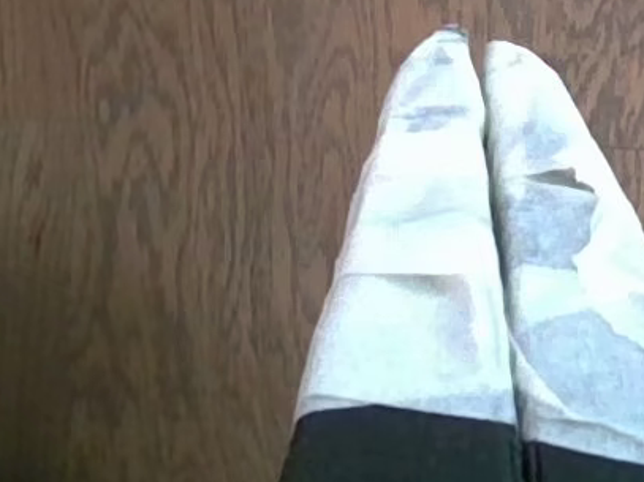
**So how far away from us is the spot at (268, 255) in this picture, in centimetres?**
58.4 cm or so.

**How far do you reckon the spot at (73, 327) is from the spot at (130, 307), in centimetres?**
Approximately 3.5 cm.

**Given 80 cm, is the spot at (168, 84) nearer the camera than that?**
Yes

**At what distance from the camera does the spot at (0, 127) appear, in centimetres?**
The spot at (0, 127) sits about 58.8 cm away.

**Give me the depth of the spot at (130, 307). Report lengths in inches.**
23.3 in from the camera.

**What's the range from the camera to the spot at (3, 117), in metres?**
The spot at (3, 117) sits about 0.587 m away.

